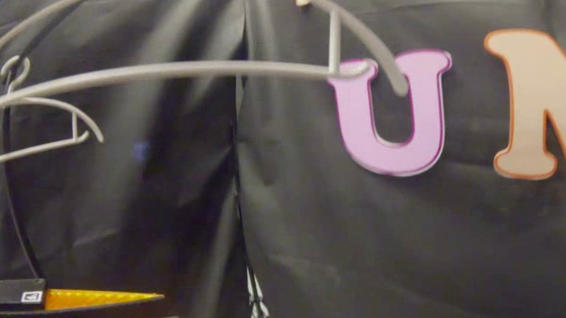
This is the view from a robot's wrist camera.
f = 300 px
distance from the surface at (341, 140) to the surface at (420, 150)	7.4 in.
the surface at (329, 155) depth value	25.9 in.
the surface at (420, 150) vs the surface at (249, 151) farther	The surface at (249, 151).
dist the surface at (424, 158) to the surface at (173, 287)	28.6 in.
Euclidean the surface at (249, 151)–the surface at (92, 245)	20.1 in.
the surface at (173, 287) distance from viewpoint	26.9 in.
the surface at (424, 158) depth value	19.5 in.
